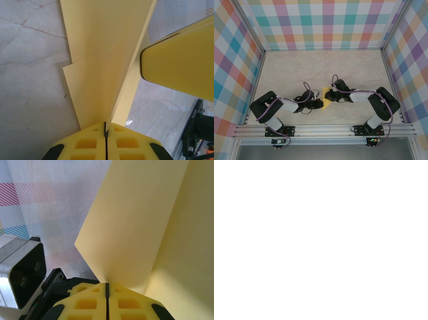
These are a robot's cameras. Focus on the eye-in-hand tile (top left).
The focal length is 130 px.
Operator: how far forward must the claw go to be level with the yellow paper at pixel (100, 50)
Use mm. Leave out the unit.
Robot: 24
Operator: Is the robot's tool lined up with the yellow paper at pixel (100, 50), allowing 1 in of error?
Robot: no
